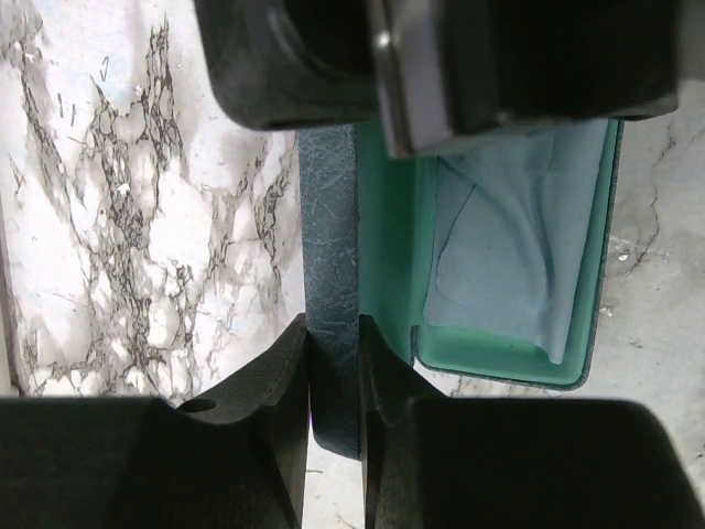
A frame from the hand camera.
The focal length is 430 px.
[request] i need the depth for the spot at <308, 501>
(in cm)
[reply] 27.3
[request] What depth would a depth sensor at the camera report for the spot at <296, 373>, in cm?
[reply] 9.4
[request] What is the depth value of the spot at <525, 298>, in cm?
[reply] 17.3
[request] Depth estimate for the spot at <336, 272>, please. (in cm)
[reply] 11.2
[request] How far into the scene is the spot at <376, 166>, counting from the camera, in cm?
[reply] 12.1
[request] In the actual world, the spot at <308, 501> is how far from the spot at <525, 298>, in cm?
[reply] 19.5
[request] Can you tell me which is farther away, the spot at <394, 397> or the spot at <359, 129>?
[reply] spot at <359, 129>
